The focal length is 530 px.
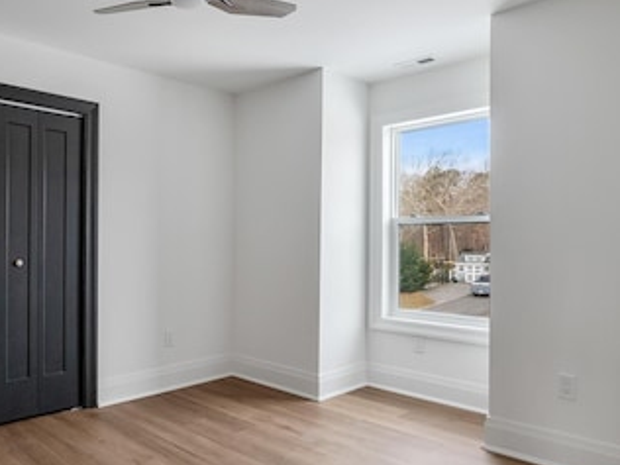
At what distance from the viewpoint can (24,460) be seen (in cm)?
262

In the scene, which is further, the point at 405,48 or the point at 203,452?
the point at 405,48

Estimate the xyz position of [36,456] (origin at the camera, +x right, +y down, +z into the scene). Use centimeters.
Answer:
(-148, 121, 267)

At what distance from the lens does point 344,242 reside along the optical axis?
4245 millimetres

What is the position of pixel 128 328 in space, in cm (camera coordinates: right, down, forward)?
(-138, 73, 384)

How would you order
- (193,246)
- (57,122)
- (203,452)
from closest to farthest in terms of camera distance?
(203,452), (57,122), (193,246)

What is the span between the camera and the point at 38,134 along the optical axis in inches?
130

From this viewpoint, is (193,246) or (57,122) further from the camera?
(193,246)

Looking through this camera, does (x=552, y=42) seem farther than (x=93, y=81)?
No

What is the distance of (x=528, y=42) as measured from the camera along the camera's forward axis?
310cm

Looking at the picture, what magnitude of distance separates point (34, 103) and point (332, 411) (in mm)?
2884

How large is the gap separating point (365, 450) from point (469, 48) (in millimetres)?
2649

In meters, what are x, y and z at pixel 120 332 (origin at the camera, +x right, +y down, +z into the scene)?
(-1.42, 0.75, 3.78)

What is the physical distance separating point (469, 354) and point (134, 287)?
8.13ft

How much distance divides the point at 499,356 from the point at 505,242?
64 cm

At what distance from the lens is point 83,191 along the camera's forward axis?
11.7 feet

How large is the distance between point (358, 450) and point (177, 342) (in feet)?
5.85

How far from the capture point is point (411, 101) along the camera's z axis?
4277 mm

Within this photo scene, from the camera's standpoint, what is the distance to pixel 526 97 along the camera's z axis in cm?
309

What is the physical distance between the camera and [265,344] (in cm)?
434

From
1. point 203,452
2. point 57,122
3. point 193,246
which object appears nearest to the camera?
point 203,452

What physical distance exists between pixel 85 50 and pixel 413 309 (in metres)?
3.11

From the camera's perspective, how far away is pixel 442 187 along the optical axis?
4234mm
